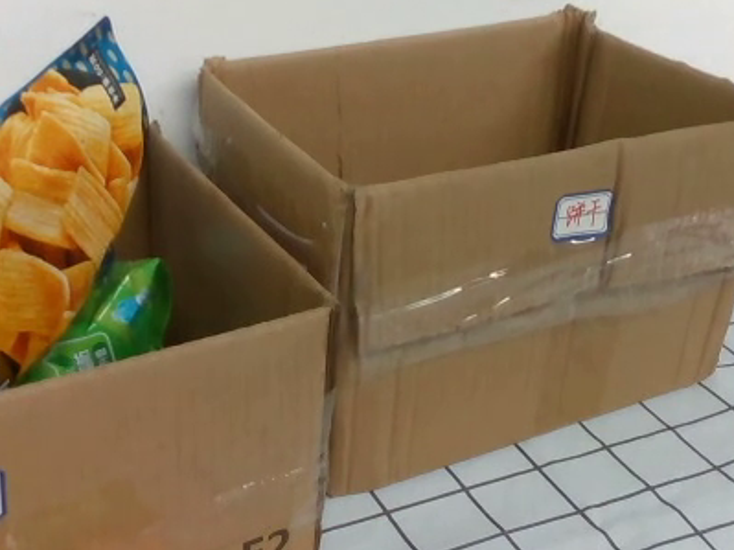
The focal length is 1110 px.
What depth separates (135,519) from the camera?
0.460 meters

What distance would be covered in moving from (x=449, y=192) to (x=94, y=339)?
177mm

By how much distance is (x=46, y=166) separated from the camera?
471 millimetres

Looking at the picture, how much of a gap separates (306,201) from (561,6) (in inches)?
12.13

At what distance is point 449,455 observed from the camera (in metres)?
0.607

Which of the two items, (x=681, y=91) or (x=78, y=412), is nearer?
(x=78, y=412)

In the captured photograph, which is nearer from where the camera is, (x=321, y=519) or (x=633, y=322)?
(x=321, y=519)

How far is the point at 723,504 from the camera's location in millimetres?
599

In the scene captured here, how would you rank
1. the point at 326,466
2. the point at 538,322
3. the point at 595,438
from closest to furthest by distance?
the point at 326,466, the point at 538,322, the point at 595,438

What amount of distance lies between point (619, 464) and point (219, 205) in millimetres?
270

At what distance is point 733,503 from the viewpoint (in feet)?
1.971

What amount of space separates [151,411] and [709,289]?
0.354m

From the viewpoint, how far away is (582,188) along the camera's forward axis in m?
0.544

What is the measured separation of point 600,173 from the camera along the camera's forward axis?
546mm

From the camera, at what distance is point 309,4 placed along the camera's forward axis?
644mm

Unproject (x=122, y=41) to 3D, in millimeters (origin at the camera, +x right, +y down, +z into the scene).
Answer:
(-129, -123, 599)

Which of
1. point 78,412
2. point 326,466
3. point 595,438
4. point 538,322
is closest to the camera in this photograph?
point 78,412

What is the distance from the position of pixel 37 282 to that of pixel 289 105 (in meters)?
0.215

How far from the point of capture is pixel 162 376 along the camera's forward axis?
43.3 cm

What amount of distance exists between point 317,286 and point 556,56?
324 mm

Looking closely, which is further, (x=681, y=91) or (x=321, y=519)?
(x=681, y=91)

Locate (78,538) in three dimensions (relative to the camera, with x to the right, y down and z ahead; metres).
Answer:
(-0.116, 0.106, 0.448)

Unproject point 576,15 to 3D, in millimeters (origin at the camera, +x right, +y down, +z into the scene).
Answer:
(135, -167, 724)
